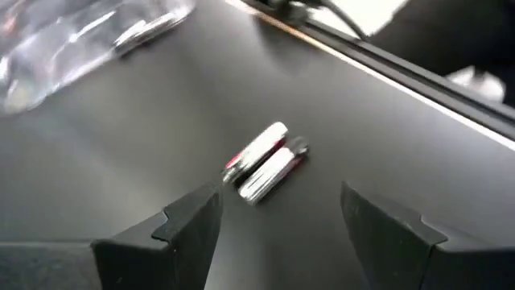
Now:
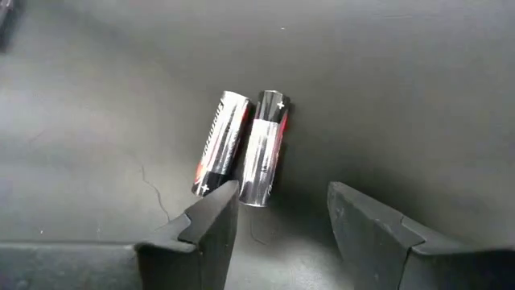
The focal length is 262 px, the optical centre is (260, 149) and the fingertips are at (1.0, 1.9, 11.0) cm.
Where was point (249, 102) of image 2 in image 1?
[285, 136]
